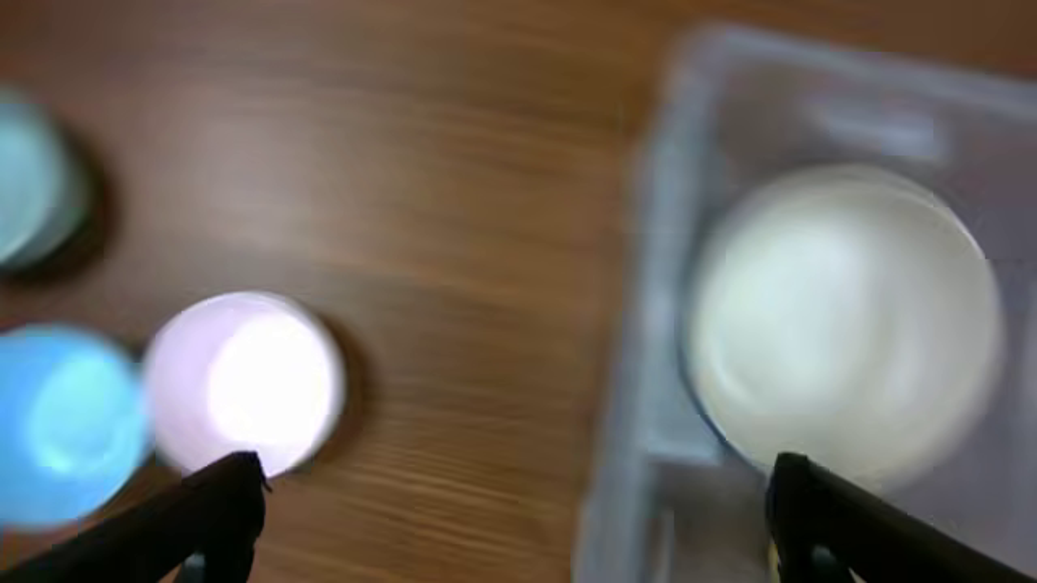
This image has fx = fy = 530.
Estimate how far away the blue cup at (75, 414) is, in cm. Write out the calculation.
Actual size ≈ 13.0 cm
Opposite edges: (75, 327), (75, 519)
Size in the image = 519 − 327 = 192 px
Distance = focal length × actual size / size in the image = 530 × 13.0 / 192 = 35.9 cm
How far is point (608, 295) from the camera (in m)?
0.401
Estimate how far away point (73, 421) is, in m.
0.363
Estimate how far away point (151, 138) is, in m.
0.377
